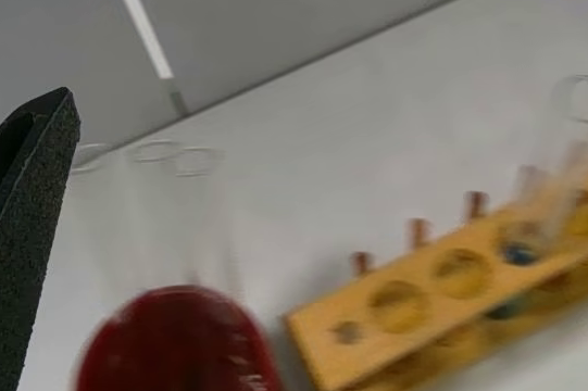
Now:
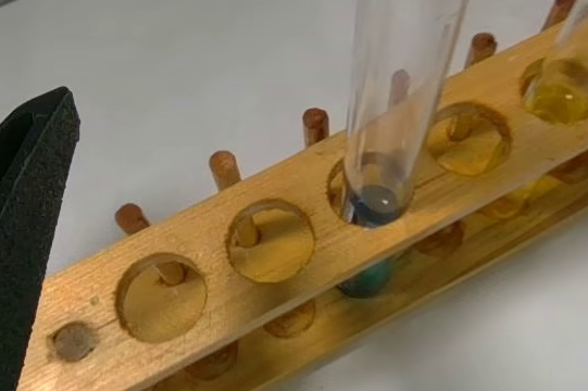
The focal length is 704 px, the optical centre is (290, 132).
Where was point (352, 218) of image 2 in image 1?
[511, 260]
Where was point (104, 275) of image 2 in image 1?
[362, 293]
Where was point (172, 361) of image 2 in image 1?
[409, 344]
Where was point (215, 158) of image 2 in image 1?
[414, 223]
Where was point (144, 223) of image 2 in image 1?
[368, 263]
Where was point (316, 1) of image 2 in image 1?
[447, 106]
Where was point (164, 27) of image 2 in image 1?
[335, 125]
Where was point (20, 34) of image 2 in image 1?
[228, 129]
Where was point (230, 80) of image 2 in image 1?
[388, 165]
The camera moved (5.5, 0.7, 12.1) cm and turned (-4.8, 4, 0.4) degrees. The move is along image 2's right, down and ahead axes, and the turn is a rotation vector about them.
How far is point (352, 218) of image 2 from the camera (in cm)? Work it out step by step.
In image 1: (511, 260)
Lens distortion: small
With the camera's turn undone = (511, 260) rotated by (4.8, -4, -0.4) degrees = (457, 197)
Disparity in x = 457 − 352 = 105 px
Pixels from centre = 457 − 290 = 167 px
Depth = (focal length × move right − pixels from centre × move ahead) / disparity = (704 × 5.5 − 167 × 12.1) / 105 = (3872 − 2020.7) / 105 = 1851.3 / 105 = 17.6 cm
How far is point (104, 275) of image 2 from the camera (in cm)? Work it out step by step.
In image 1: (362, 293)
Lens distortion: small
With the camera's turn undone = (362, 293) rotated by (4.8, -4, -0.4) degrees = (313, 231)
Disparity in x = 313 − 104 = 209 px
Pixels from centre = 313 − 290 = 23 px
Depth = (focal length × move right − pixels from centre × move ahead) / disparity = (704 × 5.5 − 23 × 12.1) / 209 = (3872 − 278.3) / 209 = 3593.7 / 209 = 17.2 cm
